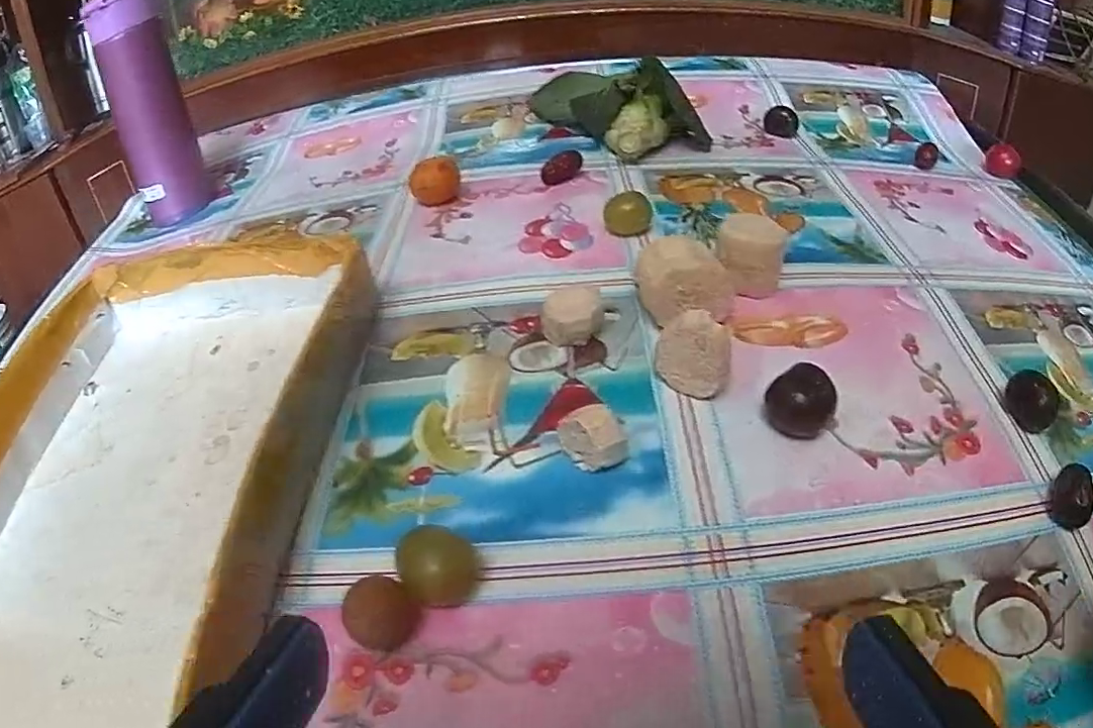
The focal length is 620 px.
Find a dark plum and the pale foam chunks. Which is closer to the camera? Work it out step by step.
Dark plum: pixel (801, 402), depth ≈ 20.7 cm
Pale foam chunks: pixel (685, 281), depth ≈ 24.2 cm
Compare the depths: 20.7 < 24.2
Answer: dark plum
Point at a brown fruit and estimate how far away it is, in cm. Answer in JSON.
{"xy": [382, 611], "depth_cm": 16.3}
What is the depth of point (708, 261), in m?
0.243
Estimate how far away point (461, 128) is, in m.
0.447
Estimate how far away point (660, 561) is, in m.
0.188
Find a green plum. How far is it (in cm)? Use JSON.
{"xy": [439, 563], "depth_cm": 17.1}
